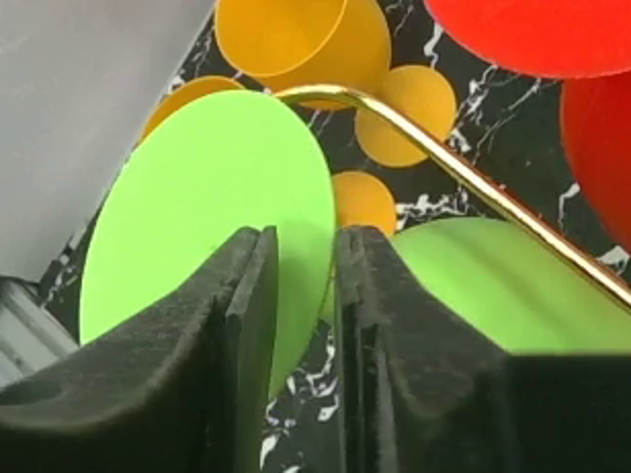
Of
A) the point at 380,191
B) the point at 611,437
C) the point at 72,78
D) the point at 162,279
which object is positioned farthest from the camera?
the point at 72,78

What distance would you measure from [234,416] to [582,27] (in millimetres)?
90

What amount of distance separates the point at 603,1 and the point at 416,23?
43.8cm

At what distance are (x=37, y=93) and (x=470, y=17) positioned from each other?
0.549m

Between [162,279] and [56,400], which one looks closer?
[56,400]

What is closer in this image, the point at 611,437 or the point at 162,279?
the point at 611,437

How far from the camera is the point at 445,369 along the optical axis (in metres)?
0.080

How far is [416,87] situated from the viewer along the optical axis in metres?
0.543

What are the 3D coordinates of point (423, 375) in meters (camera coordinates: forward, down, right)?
(0.079, 0.013, 0.010)

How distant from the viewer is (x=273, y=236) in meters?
0.142

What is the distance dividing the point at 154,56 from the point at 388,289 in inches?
24.52

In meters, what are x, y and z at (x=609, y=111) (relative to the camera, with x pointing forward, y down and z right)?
(0.214, -0.034, 0.080)

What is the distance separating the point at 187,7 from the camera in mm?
693

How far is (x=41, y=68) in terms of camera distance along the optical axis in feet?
2.052

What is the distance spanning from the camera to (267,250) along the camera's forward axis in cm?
13.0

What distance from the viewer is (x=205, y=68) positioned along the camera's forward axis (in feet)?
2.135

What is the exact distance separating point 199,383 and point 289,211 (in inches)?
2.82

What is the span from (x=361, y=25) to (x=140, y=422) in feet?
1.238

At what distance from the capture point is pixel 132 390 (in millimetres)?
75

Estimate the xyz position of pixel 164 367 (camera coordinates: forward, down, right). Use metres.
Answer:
(0.082, 0.013, -0.015)

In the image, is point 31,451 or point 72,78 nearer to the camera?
point 31,451

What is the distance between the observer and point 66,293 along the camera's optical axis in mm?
670

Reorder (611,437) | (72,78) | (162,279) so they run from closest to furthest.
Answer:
1. (611,437)
2. (162,279)
3. (72,78)
